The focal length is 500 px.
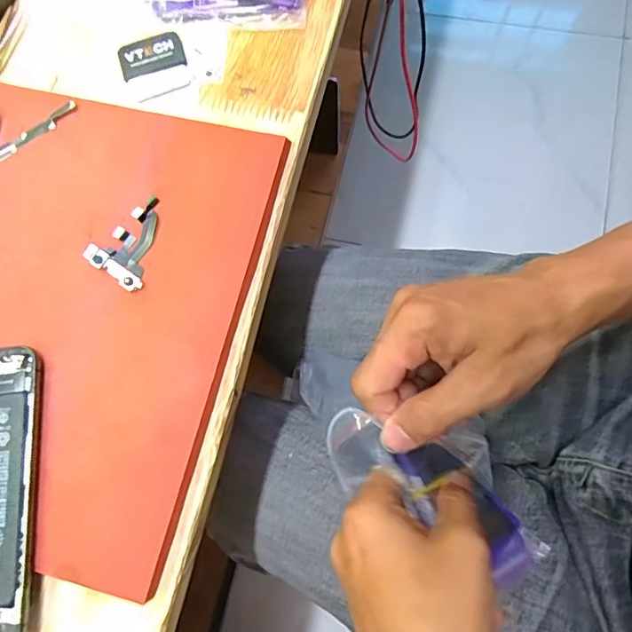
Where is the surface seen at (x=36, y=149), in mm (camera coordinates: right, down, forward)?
(-163, -97, 291)

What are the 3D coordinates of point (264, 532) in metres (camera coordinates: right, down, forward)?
(-0.036, 0.152, 0.350)

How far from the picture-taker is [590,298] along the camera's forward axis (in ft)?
0.817

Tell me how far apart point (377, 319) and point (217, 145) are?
0.581 feet

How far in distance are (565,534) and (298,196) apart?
2.307 ft

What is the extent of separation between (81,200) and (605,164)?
1243 millimetres

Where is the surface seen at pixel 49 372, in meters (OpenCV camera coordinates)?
(-0.136, 0.029, 0.254)

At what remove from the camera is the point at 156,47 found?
30.9 centimetres

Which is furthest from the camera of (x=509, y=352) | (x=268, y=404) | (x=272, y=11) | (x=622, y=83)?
(x=622, y=83)

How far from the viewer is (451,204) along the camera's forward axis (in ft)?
4.113

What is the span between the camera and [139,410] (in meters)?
0.245

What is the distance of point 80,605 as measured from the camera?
0.236 meters

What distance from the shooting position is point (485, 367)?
233 mm

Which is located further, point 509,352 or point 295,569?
point 295,569

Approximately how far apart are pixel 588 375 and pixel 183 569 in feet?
0.989

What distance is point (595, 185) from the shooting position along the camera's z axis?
1.174m

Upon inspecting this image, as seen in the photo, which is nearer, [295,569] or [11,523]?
[11,523]

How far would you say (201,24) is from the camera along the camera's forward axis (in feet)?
1.027

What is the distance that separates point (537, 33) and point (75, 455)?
1.297 m

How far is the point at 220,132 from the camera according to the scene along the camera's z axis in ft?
0.937

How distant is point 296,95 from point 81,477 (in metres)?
0.240

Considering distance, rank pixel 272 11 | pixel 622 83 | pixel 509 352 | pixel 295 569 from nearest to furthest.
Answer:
pixel 509 352
pixel 272 11
pixel 295 569
pixel 622 83

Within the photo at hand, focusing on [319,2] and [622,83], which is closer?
[319,2]
